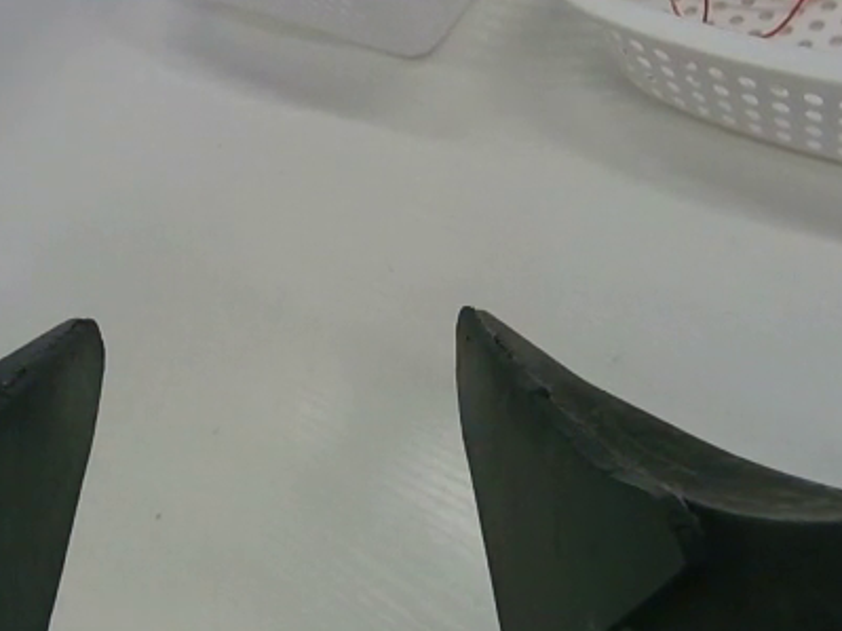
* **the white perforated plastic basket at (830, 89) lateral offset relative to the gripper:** right by 17.6 cm
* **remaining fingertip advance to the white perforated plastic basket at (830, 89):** 12.4 cm
